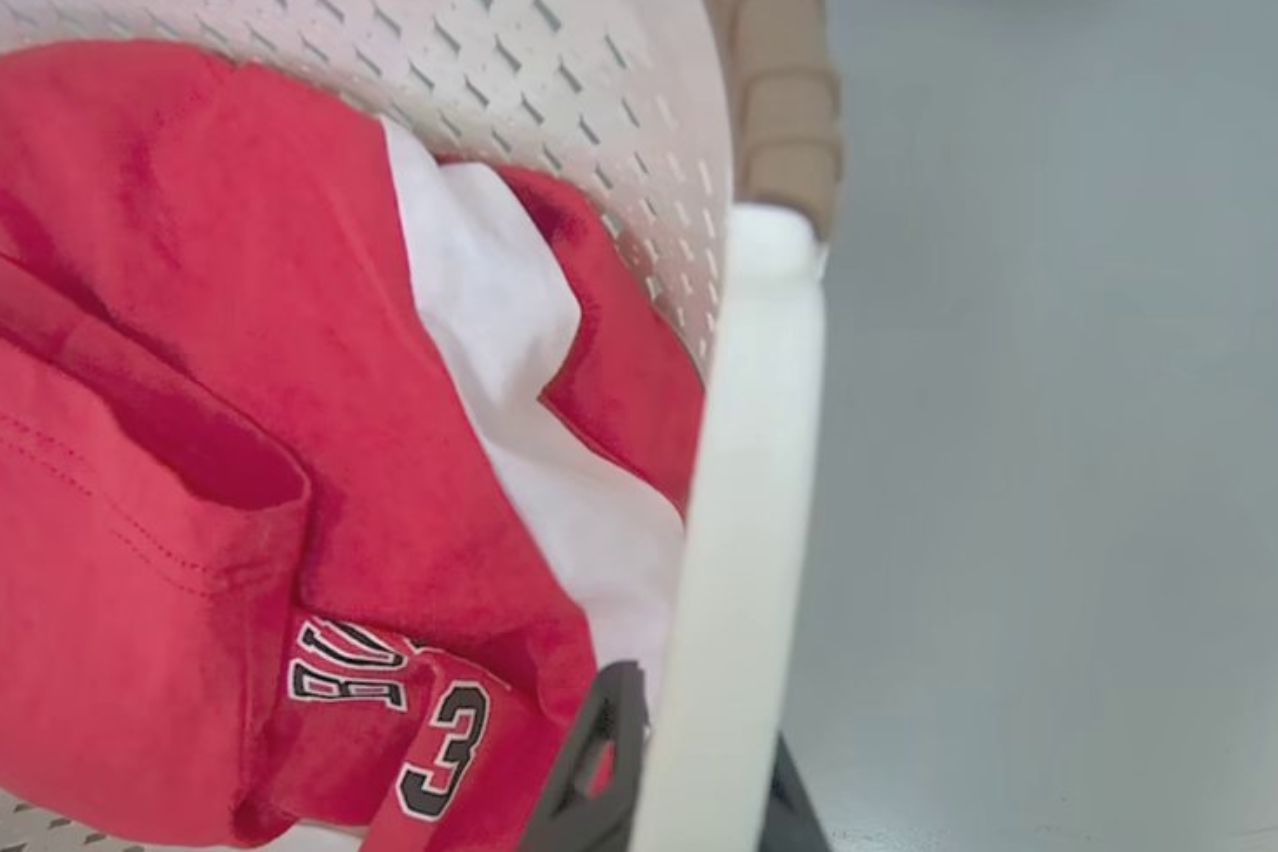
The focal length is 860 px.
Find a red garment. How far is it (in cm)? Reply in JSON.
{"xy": [166, 584], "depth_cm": 14.9}
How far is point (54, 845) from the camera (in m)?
0.207
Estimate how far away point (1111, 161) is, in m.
0.210
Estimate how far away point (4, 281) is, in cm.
15.2
